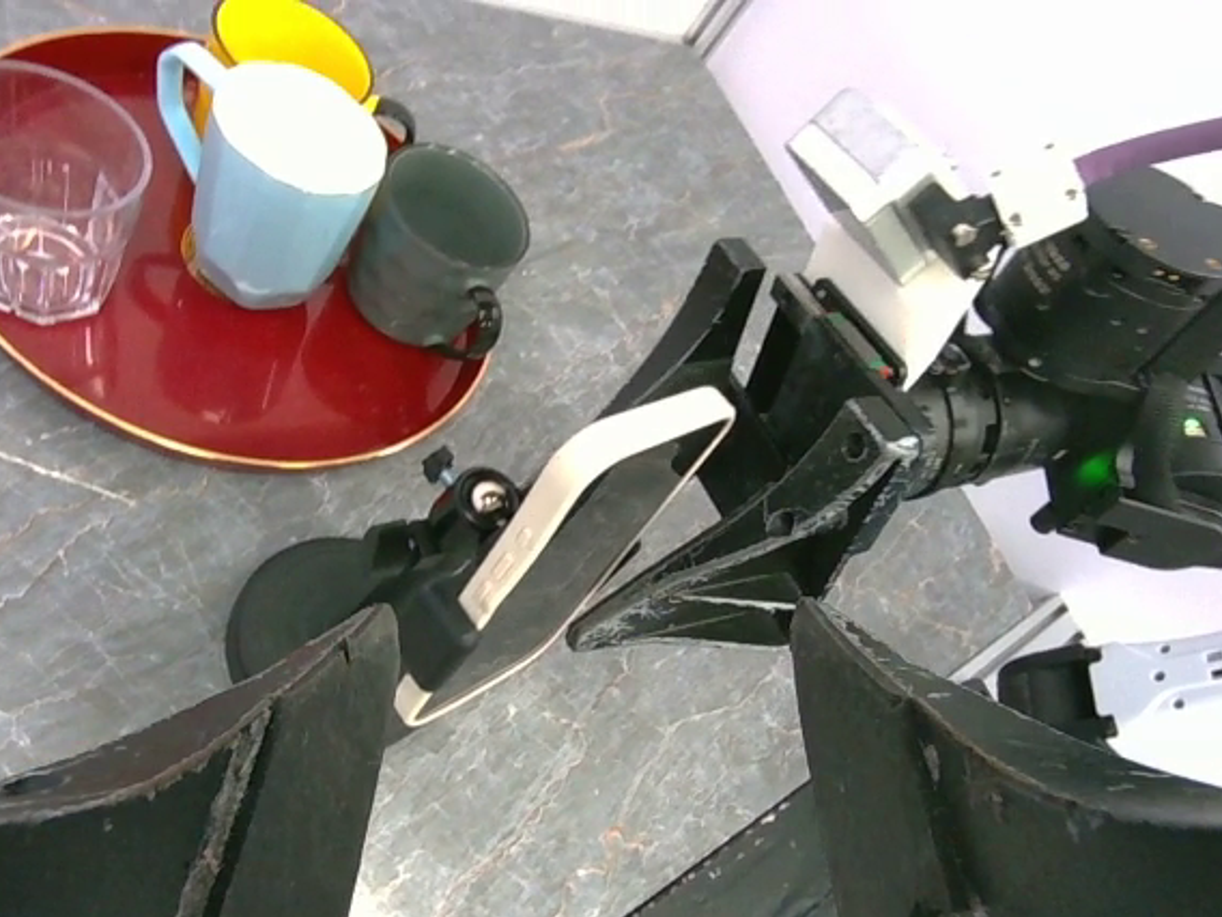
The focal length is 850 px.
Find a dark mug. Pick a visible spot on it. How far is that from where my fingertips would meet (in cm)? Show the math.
Where the fingertips would meet: at (594, 625), depth ≈ 14.9 cm
Dark mug: at (446, 227), depth ≈ 51.8 cm
Forward = object depth - fingertip depth = 51.8 - 14.9 = 36.9 cm
Right of the fingertips ≈ -9.5 cm
Down from the fingertips ≈ -19.9 cm
Total distance = √(forward² + right² + down²) = √(36.9² + (-9.5)² + (-19.9)²) = 43.0 cm
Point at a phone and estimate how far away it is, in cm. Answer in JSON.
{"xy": [622, 468], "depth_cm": 22.2}
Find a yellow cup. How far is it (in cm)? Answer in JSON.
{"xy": [293, 33], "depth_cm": 47.9}
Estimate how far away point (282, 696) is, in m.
0.10
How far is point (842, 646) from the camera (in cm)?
12.3
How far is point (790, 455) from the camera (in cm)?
28.5
